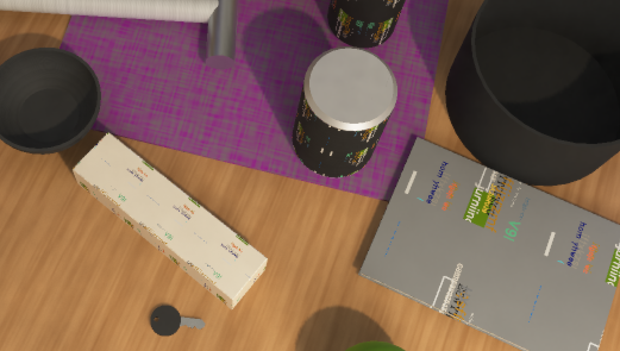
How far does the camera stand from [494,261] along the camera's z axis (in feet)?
2.420

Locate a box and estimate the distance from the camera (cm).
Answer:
(170, 220), 69.3 cm

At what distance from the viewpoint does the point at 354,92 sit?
66.7 centimetres

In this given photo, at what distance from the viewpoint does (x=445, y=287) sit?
725 mm

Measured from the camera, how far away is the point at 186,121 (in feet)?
2.502

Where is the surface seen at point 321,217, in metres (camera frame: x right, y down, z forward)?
(0.010, 0.036, 0.748)

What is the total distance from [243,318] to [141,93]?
0.224m

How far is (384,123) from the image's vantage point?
2.230 feet

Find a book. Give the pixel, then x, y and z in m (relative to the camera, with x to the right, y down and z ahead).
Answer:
(499, 257), at (0.159, 0.069, 0.739)

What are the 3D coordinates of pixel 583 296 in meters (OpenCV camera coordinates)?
(0.227, 0.101, 0.735)

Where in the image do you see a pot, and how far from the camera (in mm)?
(553,63), 824 mm

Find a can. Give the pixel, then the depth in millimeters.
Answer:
[343,111], 661 millimeters

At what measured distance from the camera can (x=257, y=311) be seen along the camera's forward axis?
71.2cm

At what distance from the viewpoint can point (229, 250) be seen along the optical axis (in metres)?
0.689

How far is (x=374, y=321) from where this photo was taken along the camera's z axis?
72.0 cm
